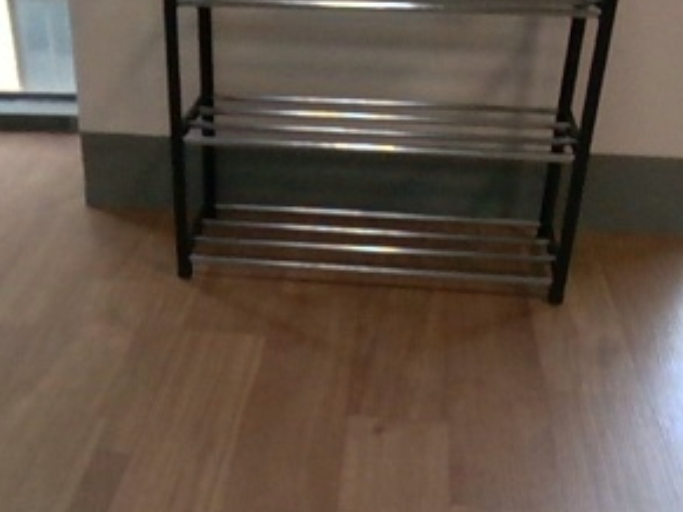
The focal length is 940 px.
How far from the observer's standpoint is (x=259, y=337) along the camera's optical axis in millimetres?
1103

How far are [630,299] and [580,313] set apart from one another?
0.084m

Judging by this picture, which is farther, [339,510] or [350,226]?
[350,226]

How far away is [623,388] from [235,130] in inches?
25.75

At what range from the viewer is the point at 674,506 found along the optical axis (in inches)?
33.98

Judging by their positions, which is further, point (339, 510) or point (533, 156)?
point (533, 156)

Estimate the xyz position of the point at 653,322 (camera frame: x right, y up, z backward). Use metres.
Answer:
(0.385, -0.085, -1.189)

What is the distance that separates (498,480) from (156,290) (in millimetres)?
531

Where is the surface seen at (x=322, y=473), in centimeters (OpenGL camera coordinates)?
(-1.8, -20.7, -87.9)

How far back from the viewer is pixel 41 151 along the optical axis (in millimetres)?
1644

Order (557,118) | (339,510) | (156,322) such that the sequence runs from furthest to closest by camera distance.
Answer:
(557,118), (156,322), (339,510)

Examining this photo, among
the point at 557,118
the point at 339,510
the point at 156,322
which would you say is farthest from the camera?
the point at 557,118

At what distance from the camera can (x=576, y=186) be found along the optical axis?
1.246 m

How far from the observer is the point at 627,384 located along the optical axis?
1053 millimetres

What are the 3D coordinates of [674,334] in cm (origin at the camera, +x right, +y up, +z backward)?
(40.1, -9.7, -116.1)

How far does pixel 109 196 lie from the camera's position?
144.0 cm

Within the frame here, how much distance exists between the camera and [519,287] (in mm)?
1257

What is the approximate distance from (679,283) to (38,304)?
0.839 meters

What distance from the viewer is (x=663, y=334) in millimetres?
1159

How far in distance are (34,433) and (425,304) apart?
520 millimetres

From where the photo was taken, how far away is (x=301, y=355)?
1069mm

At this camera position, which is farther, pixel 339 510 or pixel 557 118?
pixel 557 118

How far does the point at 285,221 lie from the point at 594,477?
2.150ft
